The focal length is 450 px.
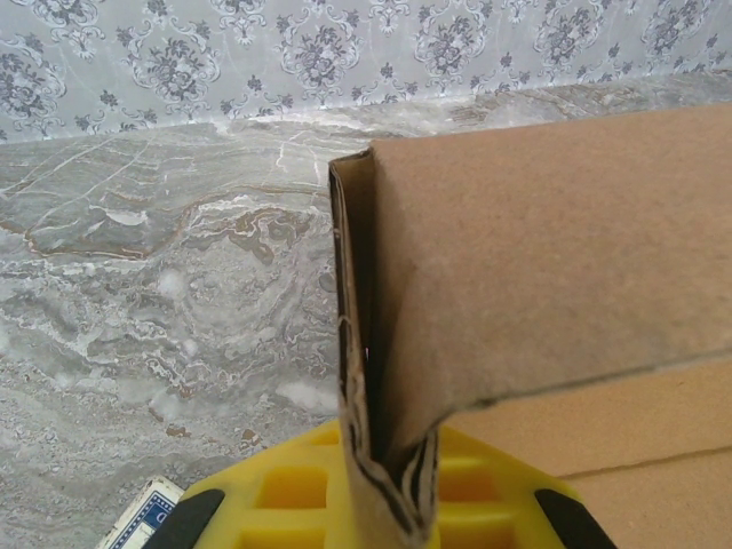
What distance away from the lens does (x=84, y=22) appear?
12.30 inches

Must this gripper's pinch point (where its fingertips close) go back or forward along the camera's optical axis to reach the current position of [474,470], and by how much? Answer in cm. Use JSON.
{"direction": "back", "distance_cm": 2.3}

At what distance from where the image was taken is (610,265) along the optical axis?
0.068 meters

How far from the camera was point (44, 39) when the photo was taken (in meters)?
0.314

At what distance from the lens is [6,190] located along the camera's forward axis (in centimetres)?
30.9

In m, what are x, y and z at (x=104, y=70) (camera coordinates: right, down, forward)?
(-0.204, -0.156, 0.339)

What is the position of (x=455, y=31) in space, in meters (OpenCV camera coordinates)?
(0.072, -0.210, 0.383)

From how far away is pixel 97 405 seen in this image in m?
0.216

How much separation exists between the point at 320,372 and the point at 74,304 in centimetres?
14.7

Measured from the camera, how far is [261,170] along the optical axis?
0.330 m

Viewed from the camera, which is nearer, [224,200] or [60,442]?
[60,442]

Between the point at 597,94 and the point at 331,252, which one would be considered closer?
the point at 331,252

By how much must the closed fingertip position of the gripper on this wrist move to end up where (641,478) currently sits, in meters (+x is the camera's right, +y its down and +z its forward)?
(0.117, 0.054, 0.101)

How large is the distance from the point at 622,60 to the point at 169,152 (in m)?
0.439

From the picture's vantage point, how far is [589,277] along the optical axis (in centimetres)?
6.7

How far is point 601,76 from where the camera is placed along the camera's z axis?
0.457 meters

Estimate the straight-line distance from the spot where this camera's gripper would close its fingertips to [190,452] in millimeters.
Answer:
148

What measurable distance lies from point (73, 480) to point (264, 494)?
0.185 meters

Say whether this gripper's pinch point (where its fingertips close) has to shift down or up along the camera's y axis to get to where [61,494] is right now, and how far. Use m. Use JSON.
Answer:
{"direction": "down", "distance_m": 0.060}

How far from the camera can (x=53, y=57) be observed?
0.324 m

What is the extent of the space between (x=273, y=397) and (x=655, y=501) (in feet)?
0.584

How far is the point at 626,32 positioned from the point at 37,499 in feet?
1.836

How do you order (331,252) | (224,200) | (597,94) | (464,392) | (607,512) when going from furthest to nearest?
1. (597,94)
2. (224,200)
3. (331,252)
4. (607,512)
5. (464,392)

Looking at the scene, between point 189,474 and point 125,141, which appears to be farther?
point 125,141

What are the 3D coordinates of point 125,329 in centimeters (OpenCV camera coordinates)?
(-13.4, 3.0, 24.3)

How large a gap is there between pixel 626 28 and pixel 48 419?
54.0 centimetres

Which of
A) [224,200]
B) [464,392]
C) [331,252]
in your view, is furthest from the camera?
[224,200]
